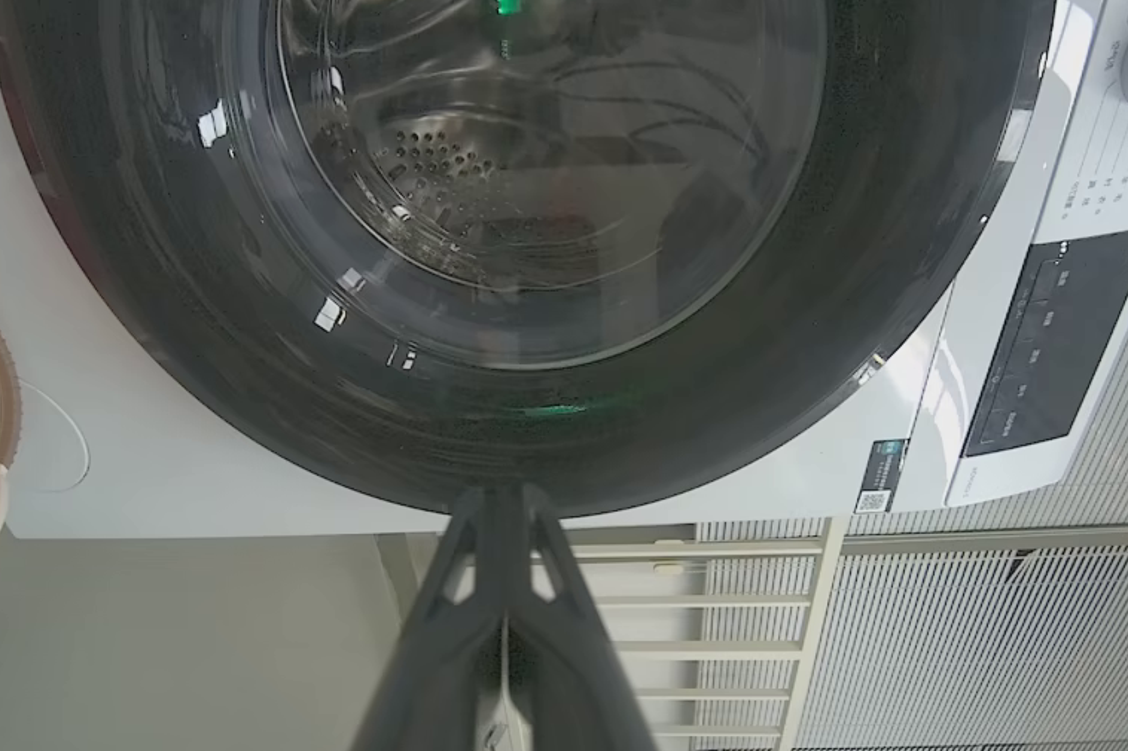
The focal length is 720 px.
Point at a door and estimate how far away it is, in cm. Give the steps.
Location: (143, 241)
Edges: (42, 191), (997, 191)
Apparent size = 997 - 42 = 955 px
Actual size: about 46.9 cm
Distance = focal length * actual size / apparent size = 720 * 46.9 / 955 = 35.4 cm
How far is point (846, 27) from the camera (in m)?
0.329
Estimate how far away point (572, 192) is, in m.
0.414
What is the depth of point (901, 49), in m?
0.318
